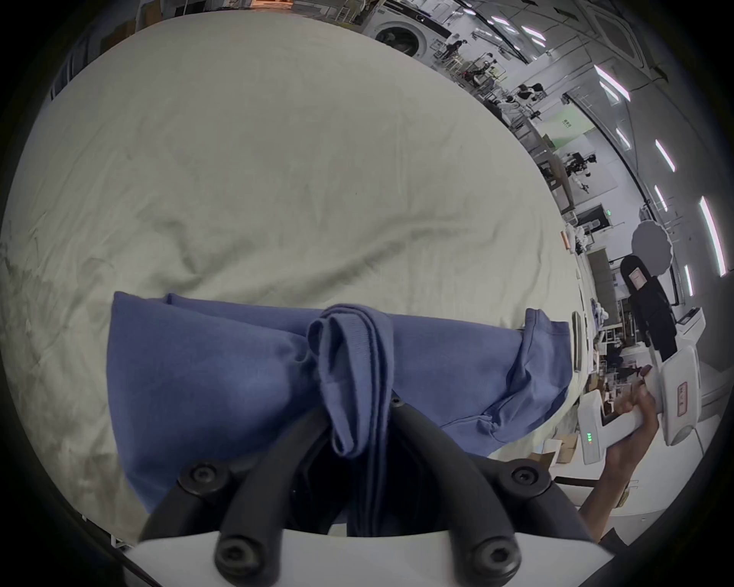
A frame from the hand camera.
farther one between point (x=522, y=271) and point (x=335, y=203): point (x=522, y=271)
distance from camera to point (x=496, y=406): 14.7 cm
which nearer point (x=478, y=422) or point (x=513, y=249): point (x=478, y=422)
